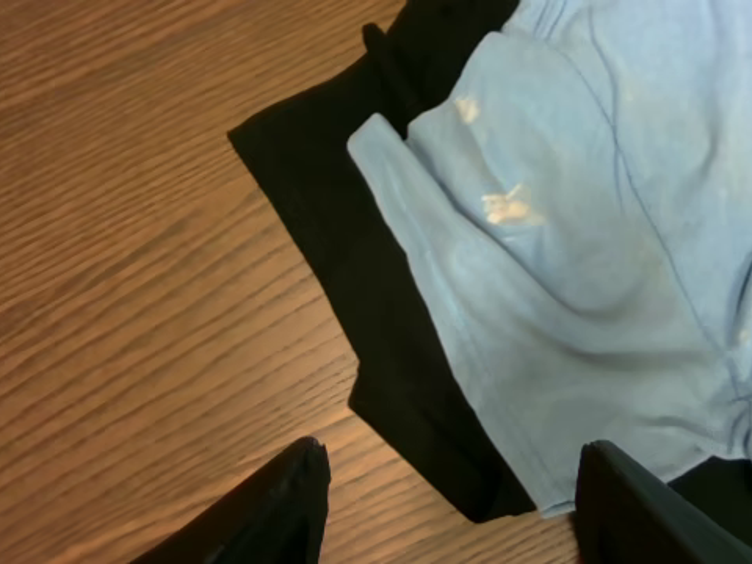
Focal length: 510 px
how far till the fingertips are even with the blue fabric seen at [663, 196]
Close to 154mm.
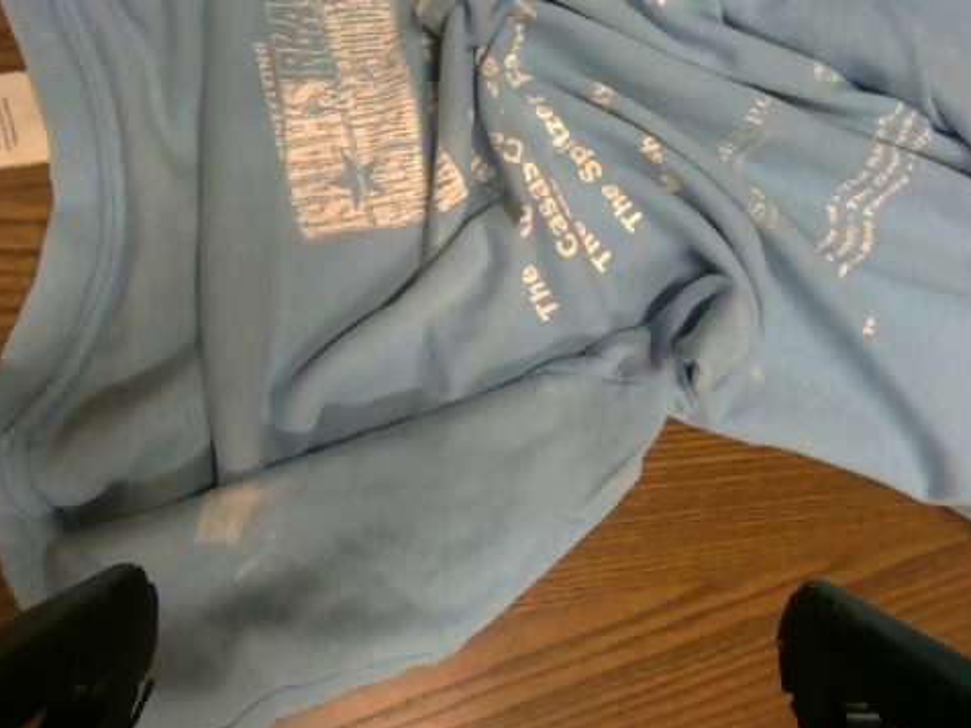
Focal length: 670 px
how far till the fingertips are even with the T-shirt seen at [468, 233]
Close to 165mm.
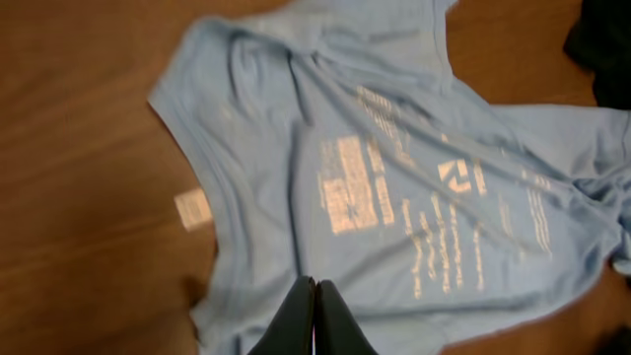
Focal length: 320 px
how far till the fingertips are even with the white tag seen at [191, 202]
Close to 149mm.
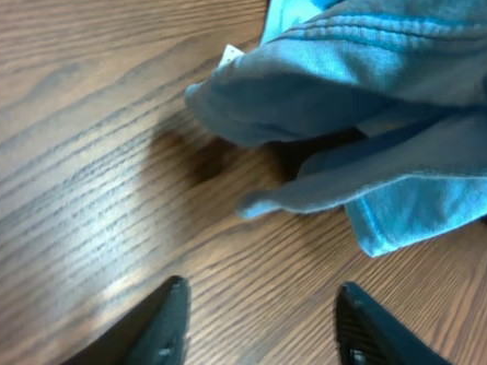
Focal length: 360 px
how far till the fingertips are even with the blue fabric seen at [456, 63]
Close to 23mm.
